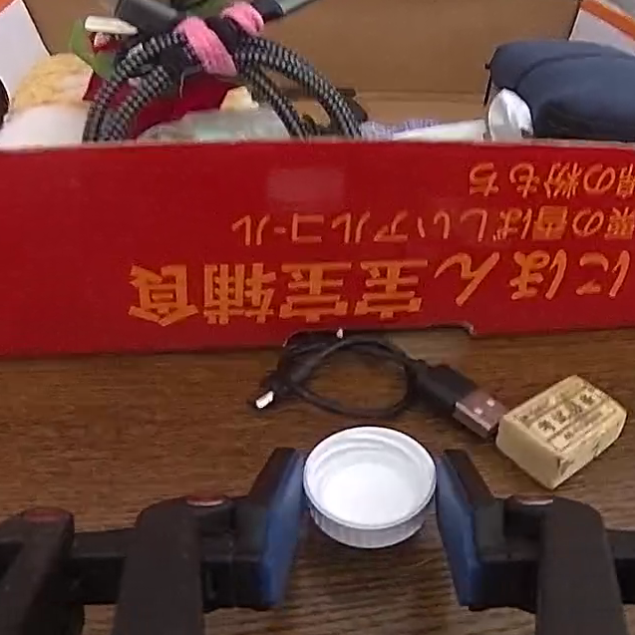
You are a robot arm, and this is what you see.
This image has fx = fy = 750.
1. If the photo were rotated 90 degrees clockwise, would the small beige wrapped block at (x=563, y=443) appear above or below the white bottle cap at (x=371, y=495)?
below
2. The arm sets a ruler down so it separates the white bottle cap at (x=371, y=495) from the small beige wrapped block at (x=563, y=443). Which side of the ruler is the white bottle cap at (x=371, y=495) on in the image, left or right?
left
